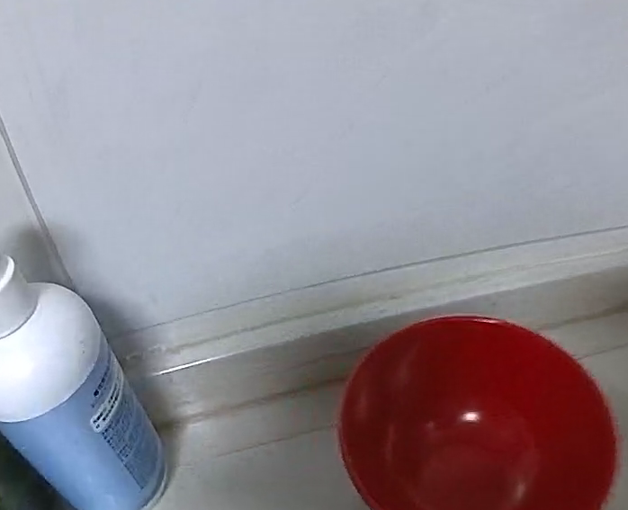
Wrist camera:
Okay, the red bowl @ (478,440) versus the white pump bottle @ (46,372): which one's closer to the camera?
the white pump bottle

What's the distance between the red bowl @ (478,440) and the white pump bottle @ (46,372), in cm?
19.8 centimeters

For pixel (260,273) and pixel (94,45), whose distance to the camera is larger?
pixel (260,273)

So which is further, pixel (227,32) or pixel (177,338)?
pixel (177,338)

distance from camera to pixel (142,227), in cm?
23.0 centimeters

Give me the depth of pixel (492,451). I need it in cm.
24.7 centimeters

Estimate the distance between the camera and pixel (60,421). I need it in cm.
17.9 centimeters

